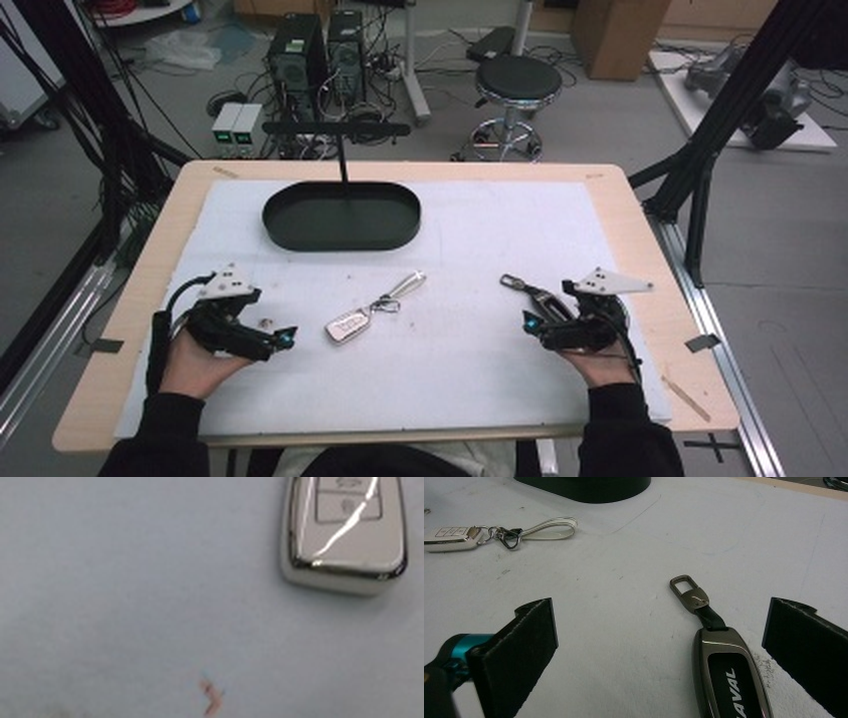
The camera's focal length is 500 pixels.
Operator: Tell me how far into the scene the white key fob at pixel [344, 515] sits, measured from the camera. (Unit: centimetres) Round it. Format: JSON
Robot: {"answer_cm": 18}
Operator: Depth to pixel [406, 487], please. (Unit: centimetres) Round it. Format: JSON
Robot: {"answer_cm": 21}
Operator: how far between pixel [124, 596] and the white key fob at pixel [344, 515]
(Unit: centimetres) Round it. Format: JSON
Robot: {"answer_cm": 8}
Operator: Checking: how far is pixel [263, 698] from my camera right now in centimetres? Round it. Format: JSON
Robot: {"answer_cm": 16}
